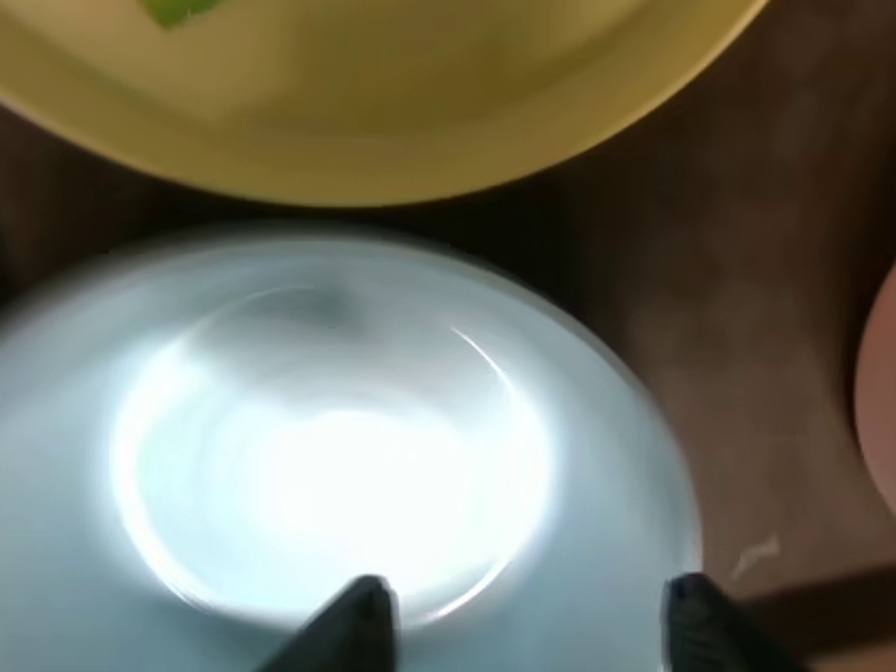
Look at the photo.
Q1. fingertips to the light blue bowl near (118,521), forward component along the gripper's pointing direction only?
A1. 3.8 cm

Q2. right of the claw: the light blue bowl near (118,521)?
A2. nope

